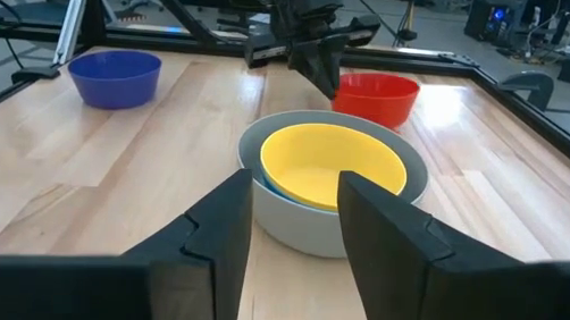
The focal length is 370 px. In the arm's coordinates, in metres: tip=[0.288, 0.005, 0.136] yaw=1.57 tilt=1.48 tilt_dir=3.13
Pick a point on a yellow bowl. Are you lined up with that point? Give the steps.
Yellow bowl: pixel (330, 166)
Where the gripper would land if lowered straight down: below the picture
Error right in the picture ≈ 0.061 m
Error up in the picture ≈ 0.212 m
Picture right, in the arm's axes = (cos(yaw), sin(yaw)) = (cos(1.57), sin(1.57)) = (0.001, 1.000)
Picture up, in the arm's axes = (-sin(yaw), cos(yaw)) = (-1.000, 0.001)
Move = error right · picture right + error up · picture up = 0.061 · (0.001, 1.000) + 0.212 · (-1.000, 0.001) = (-0.212, 0.061) m
Target = tip + move = (0.288, 0.005) + (-0.212, 0.061) = (0.076, 0.066) m
Length of the move = √((-0.212)² + 0.061²) = 0.221 m
Lined up (within 0.02 m)? 0.221 ≥ 0.02, so no
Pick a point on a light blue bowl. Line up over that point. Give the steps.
Light blue bowl: pixel (277, 190)
Where the gripper would land if lowered straight down: below the picture
Error right in the picture ≈ 0.005 m
Error up in the picture ≈ 0.131 m
Picture right, in the arm's axes = (cos(yaw), sin(yaw)) = (cos(1.57), sin(1.57)) = (0.001, 1.000)
Picture up, in the arm's axes = (-sin(yaw), cos(yaw)) = (-1.000, 0.001)
Move = error right · picture right + error up · picture up = 0.005 · (0.001, 1.000) + 0.131 · (-1.000, 0.001) = (-0.131, 0.005) m
Target = tip + move = (0.288, 0.005) + (-0.131, 0.005) = (0.157, 0.010) m
Length of the move = √((-0.131)² + 0.005²) = 0.131 m
Already lined up (within 0.02 m)? 0.131 ≥ 0.02, so no
